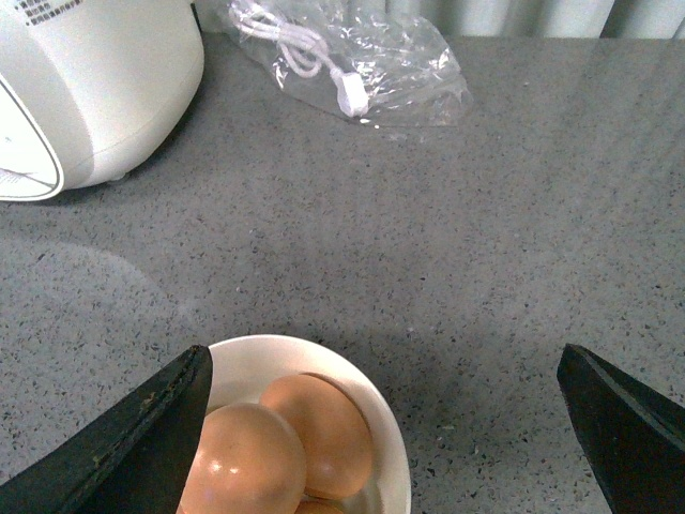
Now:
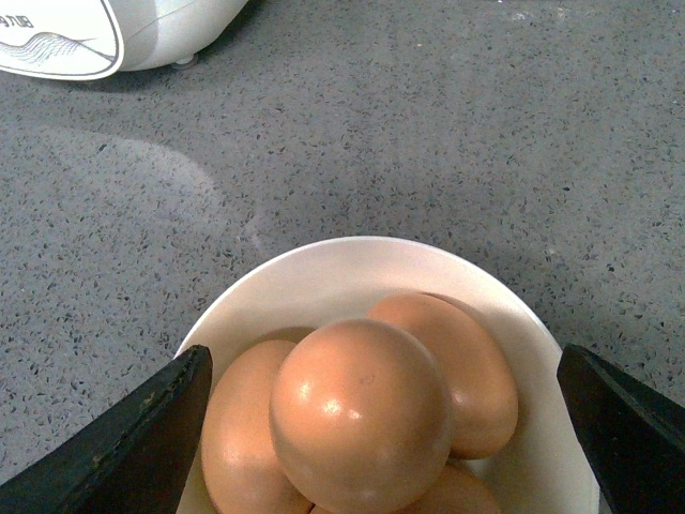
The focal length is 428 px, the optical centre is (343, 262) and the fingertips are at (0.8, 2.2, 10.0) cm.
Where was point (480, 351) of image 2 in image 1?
[344, 418]
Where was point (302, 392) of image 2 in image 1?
[199, 454]
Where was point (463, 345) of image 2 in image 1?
[330, 415]
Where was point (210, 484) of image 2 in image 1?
out of view
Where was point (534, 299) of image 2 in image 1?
[398, 368]
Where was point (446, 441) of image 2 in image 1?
[297, 490]
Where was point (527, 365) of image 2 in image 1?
[380, 430]
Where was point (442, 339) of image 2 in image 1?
[314, 411]
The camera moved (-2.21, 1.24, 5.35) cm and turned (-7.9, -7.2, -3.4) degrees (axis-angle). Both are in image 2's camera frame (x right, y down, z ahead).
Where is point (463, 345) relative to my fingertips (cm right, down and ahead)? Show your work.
In image 1: (330, 415)
Lens distortion: small
Without the rotation = (330, 415) rotated by (7.9, 7.2, 3.4) degrees = (376, 352)
Disparity in x = 376 - 463 = -87 px
Pixels from centre = 376 - 343 = 33 px
Depth = (focal length · move right - pixels from centre · move ahead) / disparity = (428 · (-2.21) - 33 · 5.35) / (-87) = (-945.88 - 176.55) / (-87) = -1122.43 / (-87) = 12.9 cm
Right of the camera = (x - centre x) · depth / focal length = (463 - 343) · 12.9 / 428 = 3.6 cm
Down from the camera = (y - centre y) · depth / focal length = (345 - 262) · 12.9 / 428 = 2.5 cm
Offset = (right, down, depth) - fingertips = (3.6, 2.5, 12.9) - (0.8, 2.2, 10.0) = (2.8, 0.3, 2.9) cm
If I closed now, would that point be between the fingertips? no
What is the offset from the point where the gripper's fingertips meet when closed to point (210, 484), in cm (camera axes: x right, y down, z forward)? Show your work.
In image 1: out of view, so can't triangulate
Estimated depth ≈ 11.7 cm
Right of the camera = (x - centre x) · depth / focal length = (210 - 343) · 11.7 / 428 = -3.6 cm
Down from the camera = (y - centre y) · depth / focal length = (484 - 262) · 11.7 / 428 = 6.1 cm
Offset = (right, down, depth) - fingertips = (-3.6, 6.1, 11.7) - (0.8, 2.2, 10.0) = (-4.4, 3.9, 1.7) cm
If I closed now, would that point be between the fingertips? no
